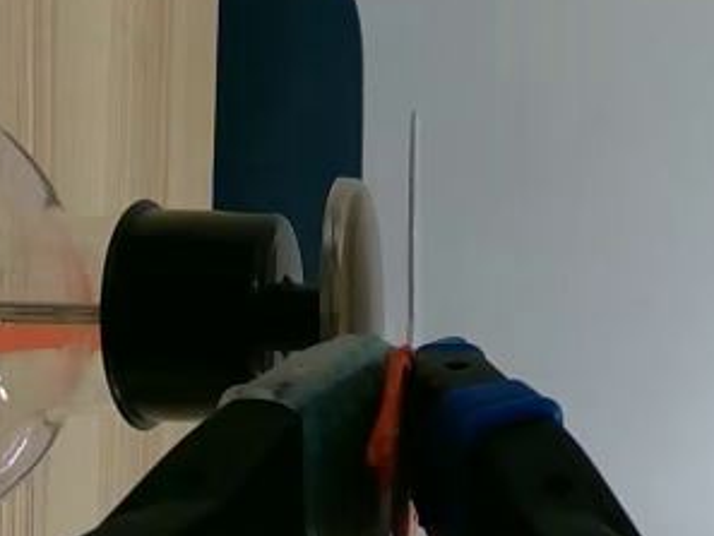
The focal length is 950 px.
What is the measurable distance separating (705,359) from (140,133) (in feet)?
4.032

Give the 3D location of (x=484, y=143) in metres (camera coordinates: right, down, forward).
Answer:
(0.168, -0.162, 1.232)

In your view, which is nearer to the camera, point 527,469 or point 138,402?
point 527,469

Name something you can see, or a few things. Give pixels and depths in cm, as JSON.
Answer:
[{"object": "black stopper", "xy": [198, 316], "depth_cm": 15.2}, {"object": "white disc", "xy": [352, 268], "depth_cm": 14.8}]

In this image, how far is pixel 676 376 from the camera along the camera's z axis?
1521 millimetres

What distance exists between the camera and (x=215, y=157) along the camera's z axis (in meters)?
0.606

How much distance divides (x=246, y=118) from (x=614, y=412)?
1.191 metres

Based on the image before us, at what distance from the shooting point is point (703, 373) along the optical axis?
1506mm

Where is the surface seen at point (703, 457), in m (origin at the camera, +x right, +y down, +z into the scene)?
(0.655, 0.359, 1.695)

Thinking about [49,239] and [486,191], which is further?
[486,191]

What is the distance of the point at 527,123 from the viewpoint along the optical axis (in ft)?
3.938

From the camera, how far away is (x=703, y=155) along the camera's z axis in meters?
1.191

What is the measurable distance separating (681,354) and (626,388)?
12.4cm

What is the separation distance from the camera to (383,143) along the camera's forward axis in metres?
1.257

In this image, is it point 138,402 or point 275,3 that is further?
point 275,3

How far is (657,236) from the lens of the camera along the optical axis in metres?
1.301

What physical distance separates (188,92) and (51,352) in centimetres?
39.7

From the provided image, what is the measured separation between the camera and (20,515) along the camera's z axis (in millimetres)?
359
